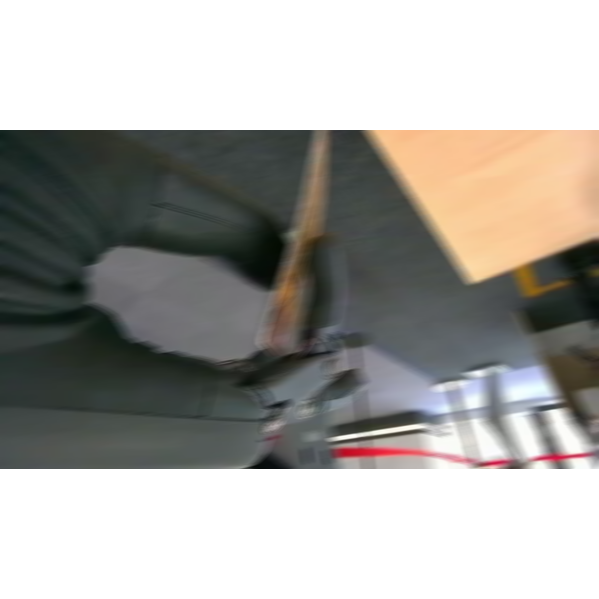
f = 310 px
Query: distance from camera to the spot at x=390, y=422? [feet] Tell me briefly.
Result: That's 15.6 feet.
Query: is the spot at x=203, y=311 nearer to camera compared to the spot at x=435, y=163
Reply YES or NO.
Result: NO
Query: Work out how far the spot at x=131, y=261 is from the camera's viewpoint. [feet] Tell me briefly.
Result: Looks like 5.2 feet.
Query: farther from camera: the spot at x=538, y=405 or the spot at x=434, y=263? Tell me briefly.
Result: The spot at x=538, y=405 lies farther out.
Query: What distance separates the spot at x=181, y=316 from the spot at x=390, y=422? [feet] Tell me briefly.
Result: I'd say 12.8 feet.
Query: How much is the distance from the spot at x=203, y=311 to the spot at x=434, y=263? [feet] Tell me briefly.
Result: 4.8 feet
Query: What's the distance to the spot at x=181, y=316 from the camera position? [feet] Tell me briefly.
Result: Around 6.8 feet.
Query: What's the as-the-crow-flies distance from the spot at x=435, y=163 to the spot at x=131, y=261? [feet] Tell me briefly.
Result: It's about 5.4 feet.
